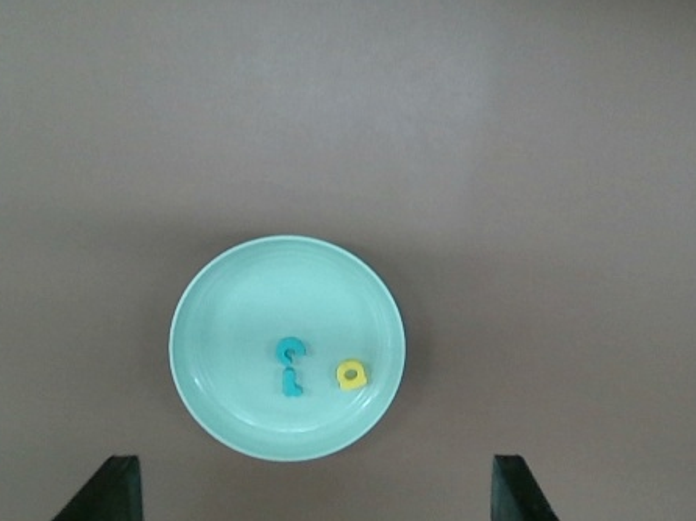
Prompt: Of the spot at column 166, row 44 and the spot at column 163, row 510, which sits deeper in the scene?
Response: the spot at column 163, row 510

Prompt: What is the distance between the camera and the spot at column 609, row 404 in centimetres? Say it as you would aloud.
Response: fifty-six centimetres

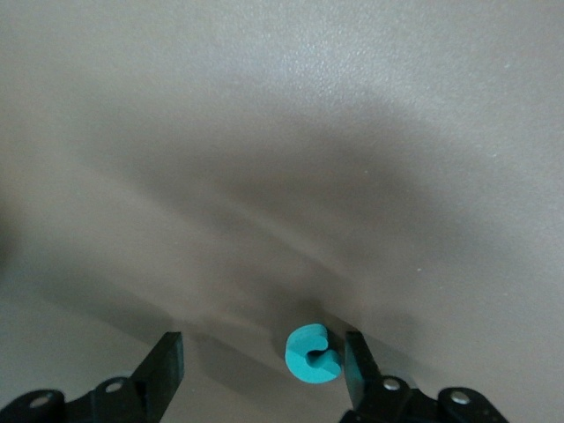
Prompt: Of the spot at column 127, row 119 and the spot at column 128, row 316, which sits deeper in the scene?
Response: the spot at column 128, row 316

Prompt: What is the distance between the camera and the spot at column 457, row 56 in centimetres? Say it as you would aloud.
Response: eleven centimetres

